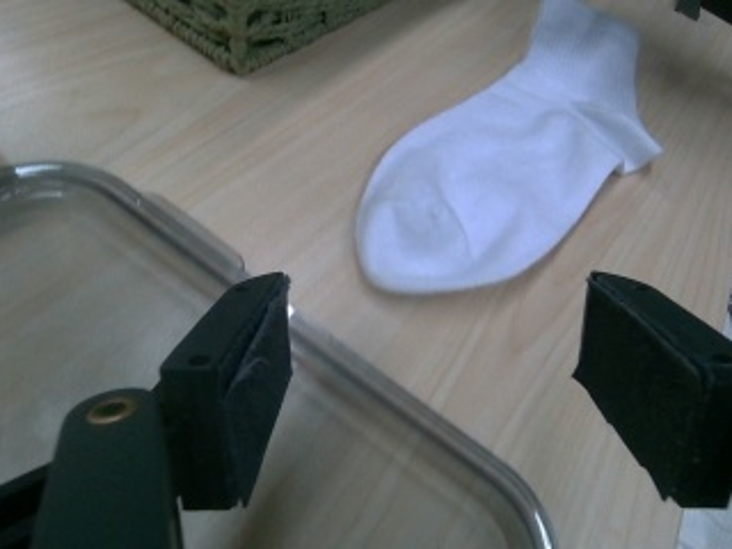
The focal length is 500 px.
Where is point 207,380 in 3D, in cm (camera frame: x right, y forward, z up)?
(-2.1, 6.8, -1.4)

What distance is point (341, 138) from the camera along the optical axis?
0.211 m

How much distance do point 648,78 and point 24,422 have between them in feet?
1.184

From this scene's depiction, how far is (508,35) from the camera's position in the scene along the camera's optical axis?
0.964 feet

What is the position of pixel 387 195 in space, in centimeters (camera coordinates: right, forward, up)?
(0.9, 19.2, 3.1)

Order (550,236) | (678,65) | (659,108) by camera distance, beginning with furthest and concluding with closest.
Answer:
(678,65) > (659,108) > (550,236)

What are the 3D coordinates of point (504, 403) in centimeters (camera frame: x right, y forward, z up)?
(4.5, 16.0, -4.2)

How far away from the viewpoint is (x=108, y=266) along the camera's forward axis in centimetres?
15.4

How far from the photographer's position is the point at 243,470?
0.076 m

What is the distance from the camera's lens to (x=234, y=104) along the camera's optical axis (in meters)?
0.207

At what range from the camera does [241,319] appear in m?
0.082

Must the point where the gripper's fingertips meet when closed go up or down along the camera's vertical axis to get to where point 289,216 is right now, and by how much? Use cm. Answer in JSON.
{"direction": "up", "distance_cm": 2.9}

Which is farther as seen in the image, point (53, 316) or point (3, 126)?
point (3, 126)

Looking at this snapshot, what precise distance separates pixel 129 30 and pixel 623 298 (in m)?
0.225

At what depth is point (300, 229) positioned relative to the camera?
0.589ft

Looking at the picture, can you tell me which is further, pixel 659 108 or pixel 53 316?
pixel 659 108

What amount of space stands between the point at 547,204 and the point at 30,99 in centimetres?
20.4

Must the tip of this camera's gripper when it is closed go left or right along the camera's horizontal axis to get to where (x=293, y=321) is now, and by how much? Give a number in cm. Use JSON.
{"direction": "left", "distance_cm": 3.8}

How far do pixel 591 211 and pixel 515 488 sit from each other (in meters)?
0.136

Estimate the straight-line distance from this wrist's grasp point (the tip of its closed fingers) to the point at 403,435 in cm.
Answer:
5.2

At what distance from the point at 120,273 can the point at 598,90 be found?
261mm

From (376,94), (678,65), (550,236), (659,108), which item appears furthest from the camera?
(678,65)

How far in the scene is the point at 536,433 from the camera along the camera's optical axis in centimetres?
15.7

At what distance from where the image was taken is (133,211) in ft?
0.540

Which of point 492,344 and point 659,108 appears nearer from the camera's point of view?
point 492,344

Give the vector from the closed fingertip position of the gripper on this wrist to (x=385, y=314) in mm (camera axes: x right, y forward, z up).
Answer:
(-8, 56, -6)

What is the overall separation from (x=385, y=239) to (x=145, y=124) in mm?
101
